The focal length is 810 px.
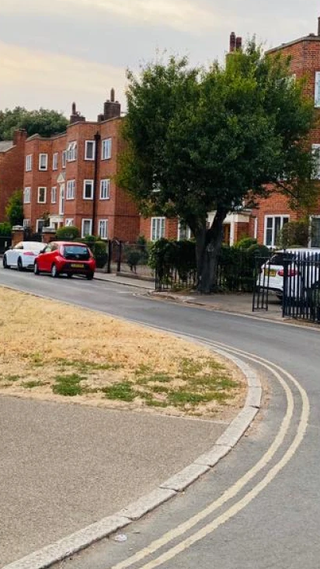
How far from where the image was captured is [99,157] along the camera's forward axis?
57.6 m

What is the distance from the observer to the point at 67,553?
17.1 feet

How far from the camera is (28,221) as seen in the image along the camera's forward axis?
73308 mm

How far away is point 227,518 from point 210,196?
2163 cm

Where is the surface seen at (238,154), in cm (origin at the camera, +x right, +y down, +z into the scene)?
(247, -412, 2557)

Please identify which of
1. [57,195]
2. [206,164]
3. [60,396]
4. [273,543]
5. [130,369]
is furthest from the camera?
[57,195]

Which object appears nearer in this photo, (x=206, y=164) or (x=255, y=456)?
(x=255, y=456)

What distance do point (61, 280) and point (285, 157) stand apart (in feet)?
38.9

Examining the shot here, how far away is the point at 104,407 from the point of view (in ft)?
30.5

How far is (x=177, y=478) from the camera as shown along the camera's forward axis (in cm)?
675

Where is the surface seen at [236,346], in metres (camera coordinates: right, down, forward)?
(1.44, 1.17, 15.45)

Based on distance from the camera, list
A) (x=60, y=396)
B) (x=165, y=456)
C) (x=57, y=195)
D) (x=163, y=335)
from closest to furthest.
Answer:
(x=165, y=456), (x=60, y=396), (x=163, y=335), (x=57, y=195)

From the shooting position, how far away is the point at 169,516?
5.96 m

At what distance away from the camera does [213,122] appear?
2547cm

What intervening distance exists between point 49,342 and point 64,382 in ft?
12.4

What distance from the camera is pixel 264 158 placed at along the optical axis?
85.2 ft

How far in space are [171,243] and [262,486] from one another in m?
24.6

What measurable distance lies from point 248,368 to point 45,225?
5922 cm

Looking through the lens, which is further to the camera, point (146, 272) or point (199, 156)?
point (146, 272)

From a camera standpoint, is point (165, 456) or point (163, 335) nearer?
point (165, 456)

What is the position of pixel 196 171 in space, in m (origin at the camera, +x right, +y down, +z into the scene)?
(1.20, -3.68, 26.45)

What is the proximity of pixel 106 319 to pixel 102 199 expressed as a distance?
38485 mm

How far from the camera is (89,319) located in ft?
61.0
